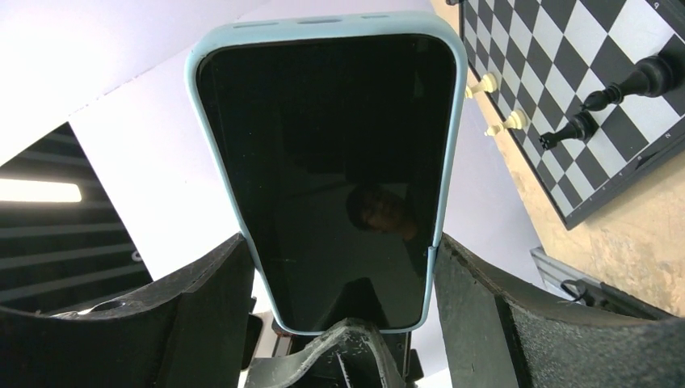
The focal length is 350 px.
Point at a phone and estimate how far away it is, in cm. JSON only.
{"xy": [326, 94], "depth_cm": 9.7}
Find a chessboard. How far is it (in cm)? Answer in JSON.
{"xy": [557, 48], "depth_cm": 29.0}
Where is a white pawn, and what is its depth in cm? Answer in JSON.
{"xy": [517, 121], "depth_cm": 42.1}
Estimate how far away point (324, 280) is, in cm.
14.4
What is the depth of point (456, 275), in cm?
11.4
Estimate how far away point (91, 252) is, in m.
2.529
